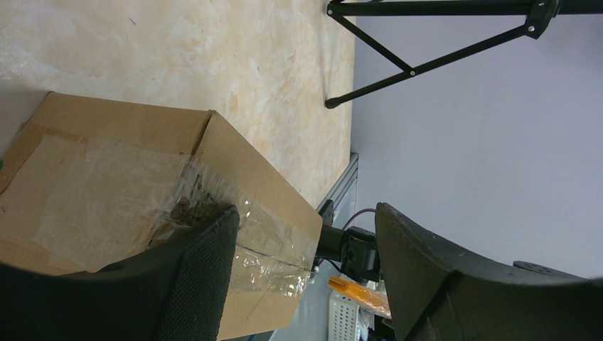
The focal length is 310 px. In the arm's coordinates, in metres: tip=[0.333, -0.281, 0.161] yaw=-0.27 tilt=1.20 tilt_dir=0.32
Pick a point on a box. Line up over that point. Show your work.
Box: at (114, 170)
Going straight down, the gripper lands at: (256, 199)
Offset right in the image ≈ -0.049 m
Offset up in the image ≈ 0.026 m
Image right, in the arm's axes = (cos(yaw), sin(yaw)) = (cos(-0.27), sin(-0.27)) = (0.964, -0.267)
Image up, in the arm's axes = (-sin(yaw), cos(yaw)) = (0.267, 0.964)
Move = offset right × image right + offset up × image up = -0.049 × (0.964, -0.267) + 0.026 × (0.267, 0.964) = (-0.040, 0.038) m
New position = tip + move = (0.333, -0.281) + (-0.040, 0.038) = (0.293, -0.243) m
Length of the move = √((-0.040)² + 0.038²) = 0.055 m
Lined up already (within 0.02 m)? 0.055 ≥ 0.02, so no
